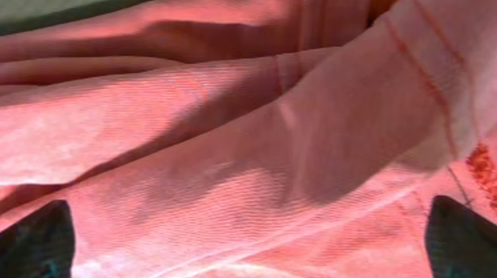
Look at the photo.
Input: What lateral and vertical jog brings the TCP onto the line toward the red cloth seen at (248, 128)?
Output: Translate 0mm to the right and 5mm up.
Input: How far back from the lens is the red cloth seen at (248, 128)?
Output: The camera is 126mm from the red cloth seen at (248, 128).
